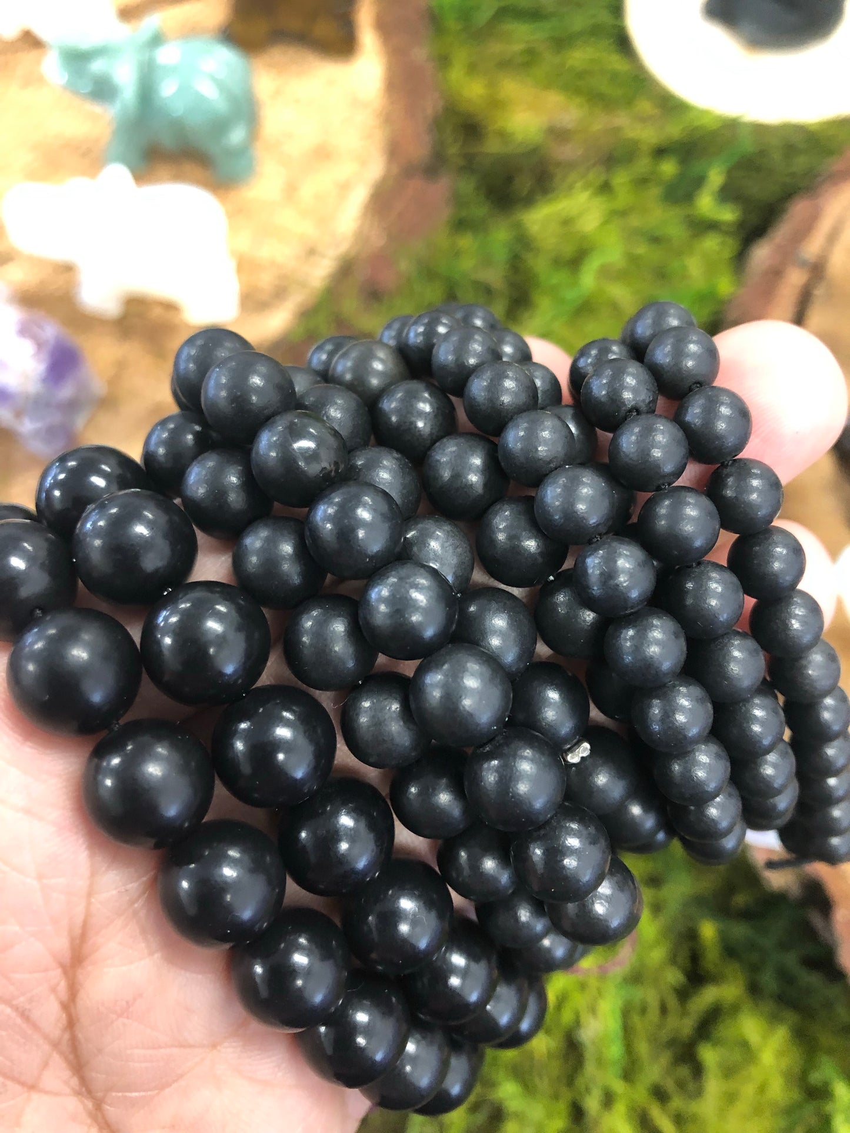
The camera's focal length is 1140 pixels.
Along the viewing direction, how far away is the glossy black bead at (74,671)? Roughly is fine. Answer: 4 in
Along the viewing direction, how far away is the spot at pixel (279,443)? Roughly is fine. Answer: 4 in
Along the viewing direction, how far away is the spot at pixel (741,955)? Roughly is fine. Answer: 6 in
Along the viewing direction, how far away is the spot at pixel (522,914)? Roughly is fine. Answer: 4 in
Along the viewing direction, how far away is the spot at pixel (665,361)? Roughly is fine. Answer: 4 in
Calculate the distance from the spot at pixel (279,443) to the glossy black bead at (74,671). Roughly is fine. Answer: 1 in
